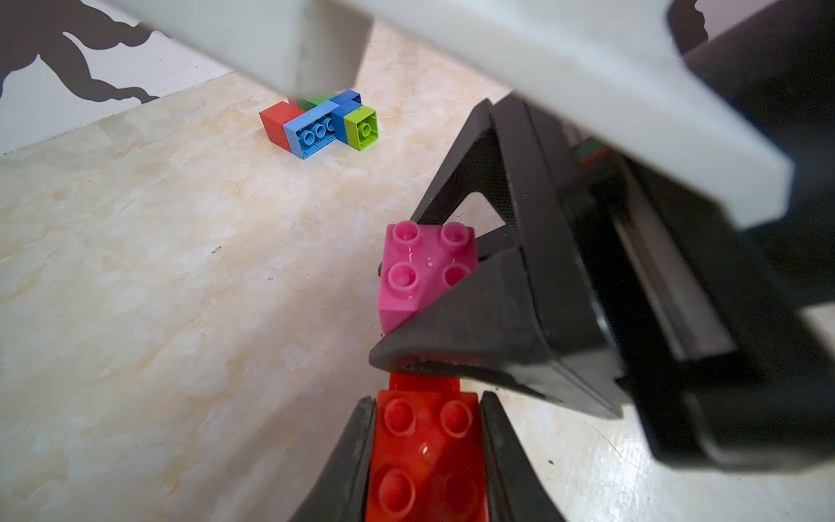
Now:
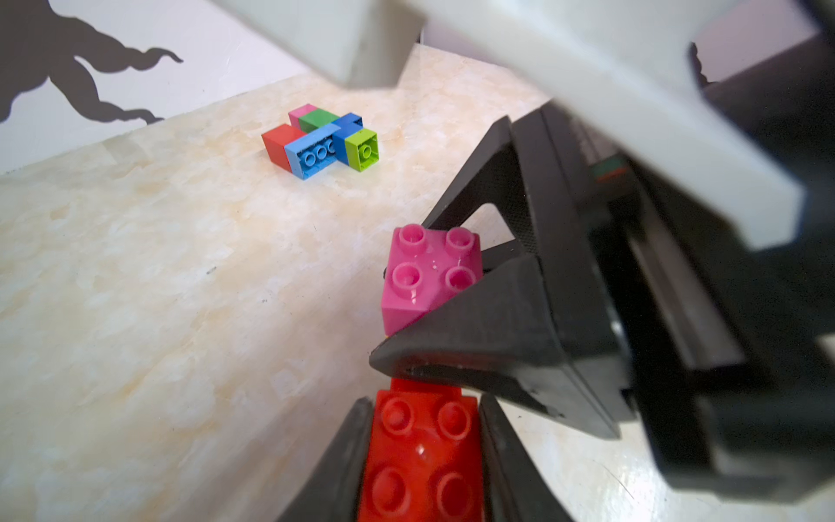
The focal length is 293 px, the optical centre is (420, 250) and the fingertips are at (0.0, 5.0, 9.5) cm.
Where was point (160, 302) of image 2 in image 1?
[168, 280]
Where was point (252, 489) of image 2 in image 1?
[268, 454]
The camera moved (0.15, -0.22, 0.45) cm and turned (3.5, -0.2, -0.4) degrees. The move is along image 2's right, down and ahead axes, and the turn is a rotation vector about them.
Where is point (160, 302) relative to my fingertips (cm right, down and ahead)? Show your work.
Same point in image 1: (168, 280)
Lens distortion: small
With the camera's turn undone = (168, 280) rotated by (-3.5, 0.2, 0.4) degrees = (168, 296)
Shift in x = 168 - 160 = 8 px, too small to triangulate
Estimated depth ~ 21.6 cm
Right of the camera ~ -19.3 cm
Down from the camera ~ 3.6 cm
From the fingertips = (right, down, depth) - fingertips = (-19.3, 3.6, 21.6) - (0.0, 5.0, 9.5) = (-19.3, -1.4, 12.1) cm
Is that point where the fingertips would close? no
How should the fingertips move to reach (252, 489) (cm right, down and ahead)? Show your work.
Same point in image 1: (268, 454)
Lens distortion: small
With the camera's turn undone = (268, 454) rotated by (-3.5, 0.2, 0.4) degrees = (261, 480)
Shift in x = 261 - 252 = 9 px, too small to triangulate
Estimated depth ~ 14.9 cm
Right of the camera ~ -8.6 cm
Down from the camera ~ 11.4 cm
From the fingertips = (right, down, depth) - fingertips = (-8.6, 11.4, 14.9) - (0.0, 5.0, 9.5) = (-8.6, 6.4, 5.4) cm
Is that point where the fingertips would close? no
